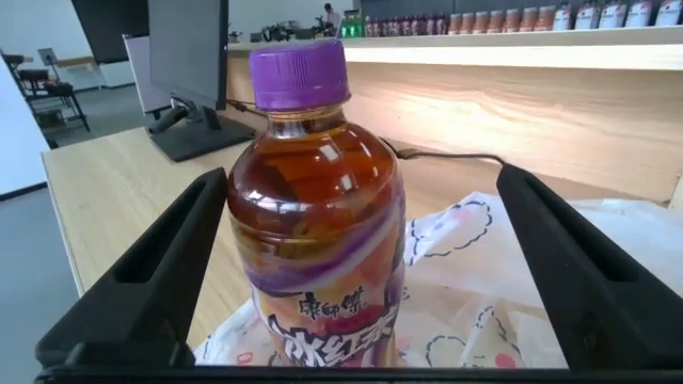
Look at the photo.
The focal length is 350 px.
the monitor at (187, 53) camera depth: 58.2 cm.
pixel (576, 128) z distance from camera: 37.8 cm.
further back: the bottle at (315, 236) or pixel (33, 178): Pixel (33, 178).
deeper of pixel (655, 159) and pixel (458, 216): Pixel (655, 159).
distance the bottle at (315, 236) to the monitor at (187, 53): 59.7 cm.
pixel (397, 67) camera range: 51.8 cm.
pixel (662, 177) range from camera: 33.9 cm.
